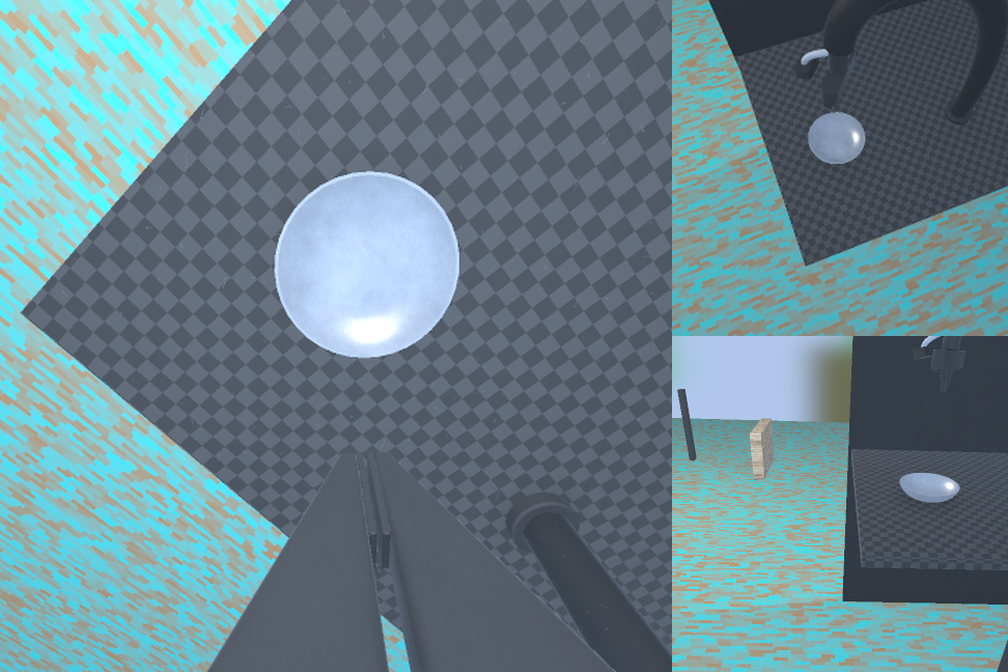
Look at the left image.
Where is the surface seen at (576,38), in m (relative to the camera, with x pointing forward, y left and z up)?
(0.326, -0.217, 0.268)

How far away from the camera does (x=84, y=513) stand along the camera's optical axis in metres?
1.625

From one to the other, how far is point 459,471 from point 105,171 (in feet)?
4.488

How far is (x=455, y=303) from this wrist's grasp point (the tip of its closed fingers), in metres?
0.341

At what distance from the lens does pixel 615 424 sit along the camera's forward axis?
0.453m

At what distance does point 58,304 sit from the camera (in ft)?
1.314

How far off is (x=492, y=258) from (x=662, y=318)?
212 millimetres

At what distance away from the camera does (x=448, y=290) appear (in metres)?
0.359

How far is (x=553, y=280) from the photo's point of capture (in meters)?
0.395

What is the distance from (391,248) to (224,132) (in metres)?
0.200

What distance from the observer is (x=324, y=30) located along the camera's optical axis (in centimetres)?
32.3

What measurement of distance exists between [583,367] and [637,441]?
0.137m

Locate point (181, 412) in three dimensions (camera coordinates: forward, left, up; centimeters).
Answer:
(44.5, 19.2, -9.6)

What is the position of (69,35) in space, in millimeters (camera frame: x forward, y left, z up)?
(1060, 794, 896)

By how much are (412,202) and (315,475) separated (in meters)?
0.354

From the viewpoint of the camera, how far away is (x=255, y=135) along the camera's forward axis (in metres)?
0.349

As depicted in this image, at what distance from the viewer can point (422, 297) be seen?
383mm

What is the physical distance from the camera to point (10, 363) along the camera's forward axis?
139.0 centimetres

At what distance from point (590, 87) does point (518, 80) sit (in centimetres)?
6.8
